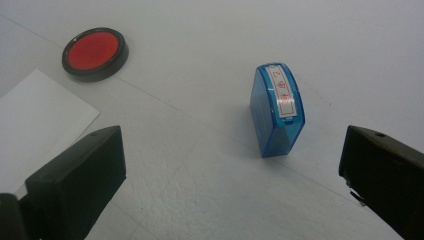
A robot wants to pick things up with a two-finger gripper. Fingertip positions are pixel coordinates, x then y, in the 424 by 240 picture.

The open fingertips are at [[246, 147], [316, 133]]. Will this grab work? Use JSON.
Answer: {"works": true}

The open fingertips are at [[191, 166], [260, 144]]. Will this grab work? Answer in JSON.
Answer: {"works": false, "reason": "finger_hits_object"}

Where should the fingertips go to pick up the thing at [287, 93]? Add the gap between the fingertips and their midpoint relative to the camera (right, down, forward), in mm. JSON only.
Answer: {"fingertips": [[231, 95], [323, 131]], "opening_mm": 69, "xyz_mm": [45, -5, 156]}

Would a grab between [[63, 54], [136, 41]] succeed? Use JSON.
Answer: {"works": true}

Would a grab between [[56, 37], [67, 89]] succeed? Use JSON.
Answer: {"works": false, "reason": "slips"}

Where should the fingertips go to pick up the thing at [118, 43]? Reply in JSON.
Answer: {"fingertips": [[60, 79], [132, 35]]}

